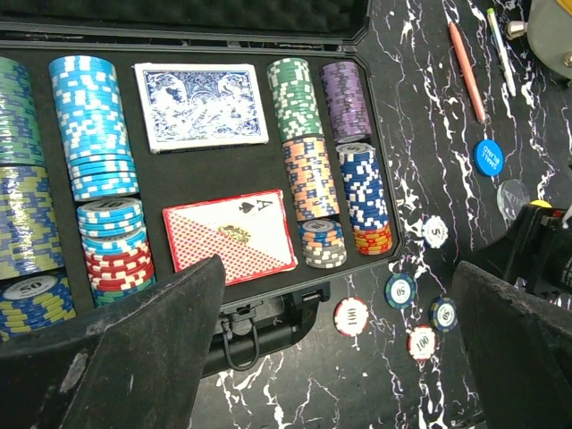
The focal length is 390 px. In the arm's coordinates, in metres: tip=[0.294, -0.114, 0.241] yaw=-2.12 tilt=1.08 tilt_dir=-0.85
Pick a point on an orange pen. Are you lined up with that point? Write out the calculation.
Orange pen: pixel (470, 84)
Spot straight below the gripper: (215, 265)
Error right in the image ≈ 0.316 m
Error up in the image ≈ 0.243 m
Image right, in the arm's axes = (cos(yaw), sin(yaw)) = (cos(-2.12), sin(-2.12)) = (-0.522, -0.853)
Image up, in the arm's axes = (-sin(yaw), cos(yaw)) = (0.853, -0.522)
Move = error right × image right + error up × image up = 0.316 × (-0.522, -0.853) + 0.243 × (0.853, -0.522) = (0.042, -0.396) m
Goal = tip + move = (0.294, -0.114) + (0.042, -0.396) = (0.336, -0.510) m
Distance to move = √(0.042² + (-0.396)²) = 0.398 m
Lined up (within 0.02 m)? 0.398 ≥ 0.02, so no
